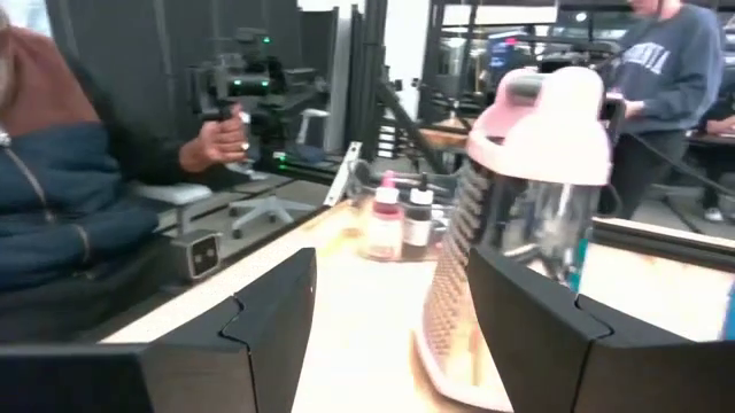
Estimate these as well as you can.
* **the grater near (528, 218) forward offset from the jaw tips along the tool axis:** 0.127 m
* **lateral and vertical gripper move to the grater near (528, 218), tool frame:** right by 0.095 m, down by 0.038 m
